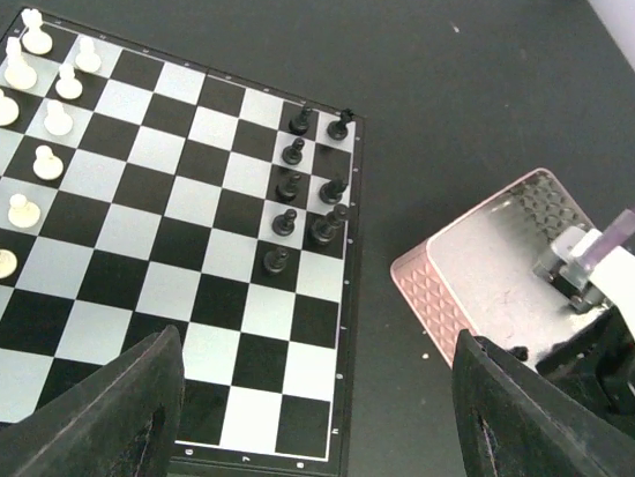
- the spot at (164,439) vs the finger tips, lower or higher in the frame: Lower.
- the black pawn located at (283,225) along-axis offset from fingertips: 20.0 cm.
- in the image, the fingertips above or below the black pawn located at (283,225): Below.
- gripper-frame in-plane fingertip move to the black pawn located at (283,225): Left: 2.6 cm, then down: 7.6 cm.
